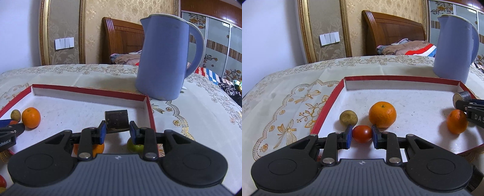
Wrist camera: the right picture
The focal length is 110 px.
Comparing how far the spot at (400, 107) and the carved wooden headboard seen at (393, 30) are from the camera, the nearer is the spot at (400, 107).
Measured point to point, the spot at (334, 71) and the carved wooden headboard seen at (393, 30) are 1188 millimeters apart.
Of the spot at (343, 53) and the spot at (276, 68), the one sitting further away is the spot at (343, 53).
